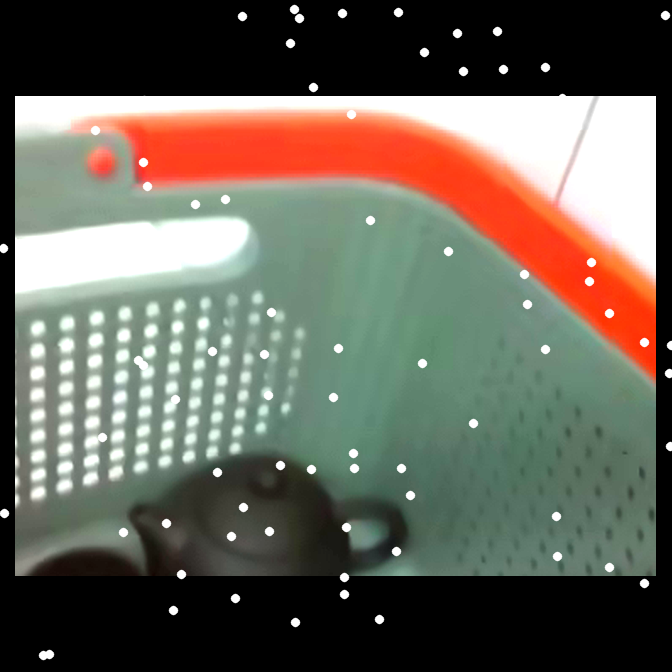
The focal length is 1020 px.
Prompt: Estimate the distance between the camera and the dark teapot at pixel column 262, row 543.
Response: roughly 0.383 m

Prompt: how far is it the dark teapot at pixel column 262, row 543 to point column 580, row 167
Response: roughly 0.178 m

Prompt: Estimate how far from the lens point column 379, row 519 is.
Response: roughly 0.442 m

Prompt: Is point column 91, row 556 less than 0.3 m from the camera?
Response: no

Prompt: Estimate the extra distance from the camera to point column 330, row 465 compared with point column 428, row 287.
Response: roughly 0.065 m

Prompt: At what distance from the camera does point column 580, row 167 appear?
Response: roughly 0.336 m

